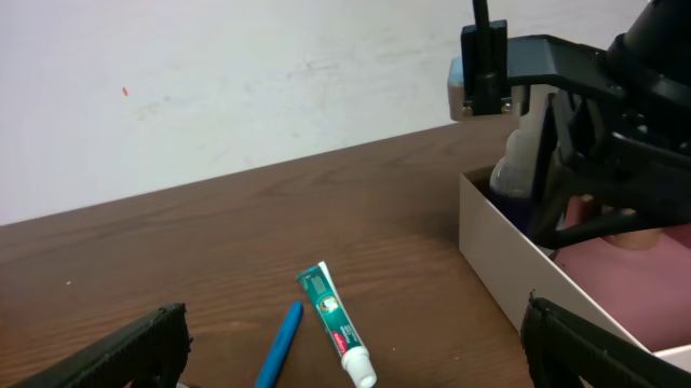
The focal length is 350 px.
[request] find the forward offset of the tube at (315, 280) from the fingertips along the gripper's axis
[reply] Approximately 192 millimetres.
[request] Am I to the right of the tube, meaning I should slide left? Return a boolean.
[reply] True
